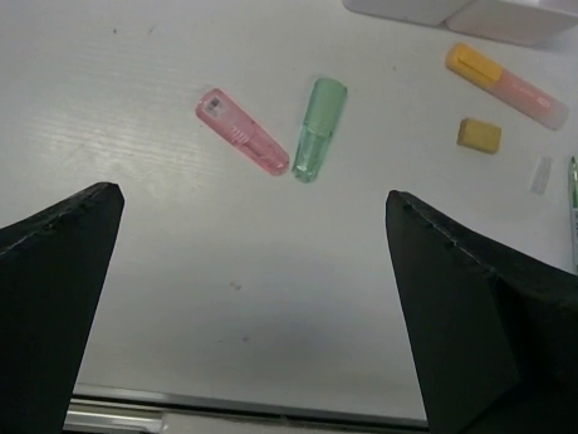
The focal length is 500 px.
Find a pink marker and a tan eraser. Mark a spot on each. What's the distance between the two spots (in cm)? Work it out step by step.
Pink marker: pixel (224, 116), depth ≈ 38.1 cm
Tan eraser: pixel (478, 135), depth ≈ 41.3 cm
Difference in the image plane ≈ 21.0 cm
Depth difference = 41.3 − 38.1 = 3.2 cm
Distance = √(difference in the image plane² + depth difference²) = √(21.0² + 3.2²) = 21.2 cm
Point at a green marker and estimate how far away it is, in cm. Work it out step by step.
Position in the image: (327, 100)
Edge pixels: (300, 180), (333, 80)
Span in pixels = √((333 − 300)² + (180 − 80)²) = 105 px
True span ≈ 8.4 cm
Depth = focal length × true span / span in pixels = 500 × 8.4 / 105 = 40.0 cm
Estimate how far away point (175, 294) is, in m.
0.37
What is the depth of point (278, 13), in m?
0.41
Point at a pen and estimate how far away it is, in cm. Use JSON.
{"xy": [576, 190], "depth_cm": 43.1}
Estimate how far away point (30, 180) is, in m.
0.37
